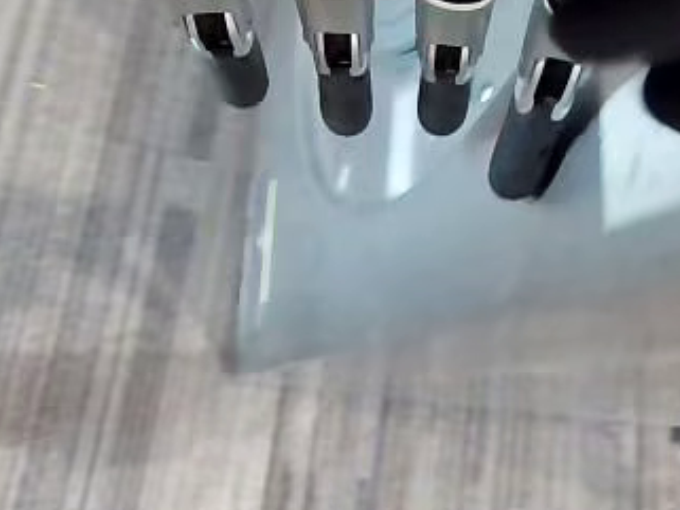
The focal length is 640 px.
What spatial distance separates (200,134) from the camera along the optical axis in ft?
2.11

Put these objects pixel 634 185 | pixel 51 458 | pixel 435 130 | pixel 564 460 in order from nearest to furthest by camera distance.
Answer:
pixel 634 185
pixel 435 130
pixel 51 458
pixel 564 460

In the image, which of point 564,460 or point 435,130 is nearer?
point 435,130

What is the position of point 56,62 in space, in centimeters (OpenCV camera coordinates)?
(-24.1, -17.0, 62.2)

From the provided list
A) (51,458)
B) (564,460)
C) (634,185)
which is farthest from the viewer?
(564,460)

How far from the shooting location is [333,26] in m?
0.13

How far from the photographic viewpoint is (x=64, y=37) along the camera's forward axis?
627mm

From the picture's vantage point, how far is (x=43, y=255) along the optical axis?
0.60m

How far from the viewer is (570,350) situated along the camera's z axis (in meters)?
0.20

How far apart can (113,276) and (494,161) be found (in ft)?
1.69

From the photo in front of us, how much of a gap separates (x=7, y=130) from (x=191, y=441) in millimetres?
305

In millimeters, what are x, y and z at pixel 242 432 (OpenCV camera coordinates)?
(-81, 158, 610)

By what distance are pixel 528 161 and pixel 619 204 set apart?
0.88 inches

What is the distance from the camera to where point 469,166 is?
7.09 inches

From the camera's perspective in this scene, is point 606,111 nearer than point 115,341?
Yes

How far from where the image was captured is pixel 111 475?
0.58 meters

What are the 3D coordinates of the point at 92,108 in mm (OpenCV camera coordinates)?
(-212, -130, 624)

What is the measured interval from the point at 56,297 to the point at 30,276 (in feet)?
0.08

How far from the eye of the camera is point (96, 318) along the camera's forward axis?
23.61 inches

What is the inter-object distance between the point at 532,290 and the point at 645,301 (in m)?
0.03

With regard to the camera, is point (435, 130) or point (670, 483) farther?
point (670, 483)

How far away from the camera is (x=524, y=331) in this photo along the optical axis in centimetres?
18.0

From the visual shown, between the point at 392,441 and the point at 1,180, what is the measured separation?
408 millimetres
